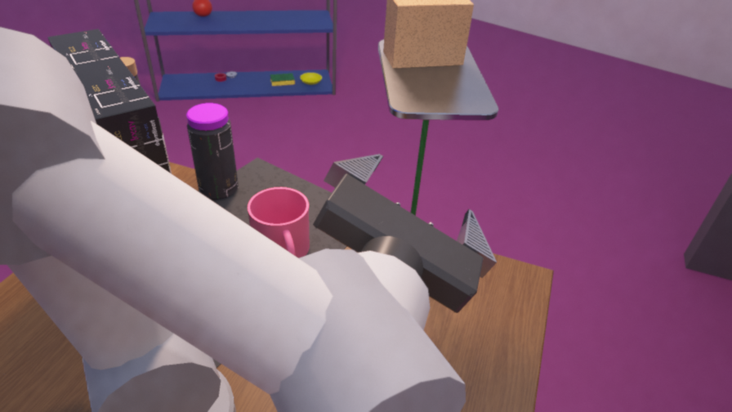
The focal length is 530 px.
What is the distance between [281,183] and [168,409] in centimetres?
49.8

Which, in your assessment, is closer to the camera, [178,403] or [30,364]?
[178,403]

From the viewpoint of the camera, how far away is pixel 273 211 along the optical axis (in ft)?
2.581

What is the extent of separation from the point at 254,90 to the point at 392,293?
7.470ft

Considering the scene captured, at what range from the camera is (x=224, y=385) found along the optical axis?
0.563 m

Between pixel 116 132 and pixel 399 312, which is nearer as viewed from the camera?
pixel 399 312

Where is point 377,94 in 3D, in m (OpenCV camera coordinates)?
(0.057, -0.532, 2.537)

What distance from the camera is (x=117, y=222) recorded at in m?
0.284

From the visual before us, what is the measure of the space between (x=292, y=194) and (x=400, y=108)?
0.280 metres

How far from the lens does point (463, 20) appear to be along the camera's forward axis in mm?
591

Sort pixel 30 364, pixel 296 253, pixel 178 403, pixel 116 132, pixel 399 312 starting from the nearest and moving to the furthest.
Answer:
pixel 399 312, pixel 178 403, pixel 116 132, pixel 30 364, pixel 296 253

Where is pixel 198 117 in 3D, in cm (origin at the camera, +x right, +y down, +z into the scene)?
(-24.5, -12.9, 77.6)

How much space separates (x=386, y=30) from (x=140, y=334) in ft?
1.366

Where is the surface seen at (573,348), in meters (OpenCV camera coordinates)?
(0.562, 0.387, 1.443)

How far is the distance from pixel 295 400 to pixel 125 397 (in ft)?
0.660

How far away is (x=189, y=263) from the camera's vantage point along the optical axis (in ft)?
0.945

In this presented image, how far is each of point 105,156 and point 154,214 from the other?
0.044m

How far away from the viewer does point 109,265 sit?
28.8cm

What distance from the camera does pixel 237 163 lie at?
6.676ft

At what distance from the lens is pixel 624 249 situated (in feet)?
5.793

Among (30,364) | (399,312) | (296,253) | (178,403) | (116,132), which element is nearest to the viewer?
(399,312)

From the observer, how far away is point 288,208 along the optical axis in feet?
2.575

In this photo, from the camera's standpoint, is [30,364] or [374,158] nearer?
[374,158]
